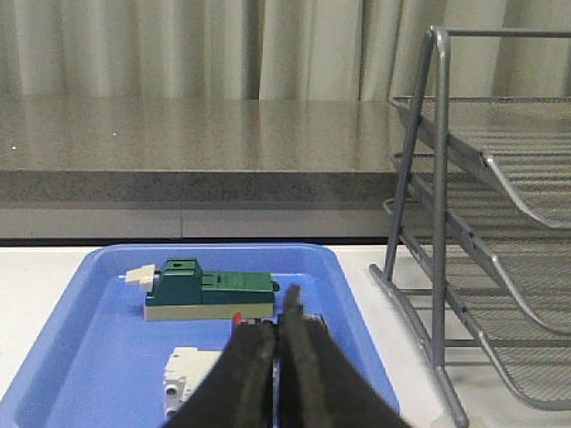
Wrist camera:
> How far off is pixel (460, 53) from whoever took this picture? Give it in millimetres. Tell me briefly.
Looks like 1330 millimetres.
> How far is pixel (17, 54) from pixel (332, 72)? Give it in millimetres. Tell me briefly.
Around 629 millimetres.
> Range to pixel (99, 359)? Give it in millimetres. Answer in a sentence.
Its depth is about 503 millimetres.
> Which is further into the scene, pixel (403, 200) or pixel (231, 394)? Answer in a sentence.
The more distant is pixel (403, 200).
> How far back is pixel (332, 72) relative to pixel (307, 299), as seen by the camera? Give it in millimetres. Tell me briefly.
by 669 millimetres
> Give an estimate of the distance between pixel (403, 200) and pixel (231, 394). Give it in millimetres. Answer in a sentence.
They're about 523 millimetres apart.
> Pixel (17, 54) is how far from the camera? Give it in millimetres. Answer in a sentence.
Its depth is about 1223 millimetres.
